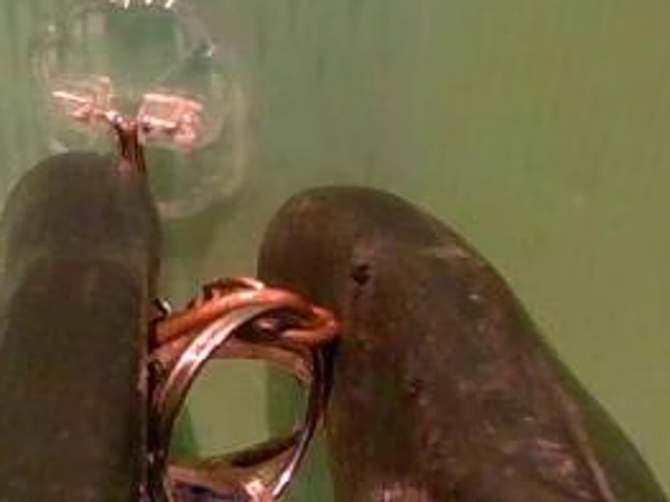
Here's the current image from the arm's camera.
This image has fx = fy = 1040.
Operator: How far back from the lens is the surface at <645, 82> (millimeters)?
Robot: I'd estimate 98 mm.
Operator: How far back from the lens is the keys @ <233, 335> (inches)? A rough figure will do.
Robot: Approximately 4 in.
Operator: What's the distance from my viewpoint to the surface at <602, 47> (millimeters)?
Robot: 97 mm, roughly.
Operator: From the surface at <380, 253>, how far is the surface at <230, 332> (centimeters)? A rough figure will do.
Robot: I'd say 2 cm.
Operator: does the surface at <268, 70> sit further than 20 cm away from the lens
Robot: no
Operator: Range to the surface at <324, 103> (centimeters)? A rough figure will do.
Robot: Roughly 11 cm.
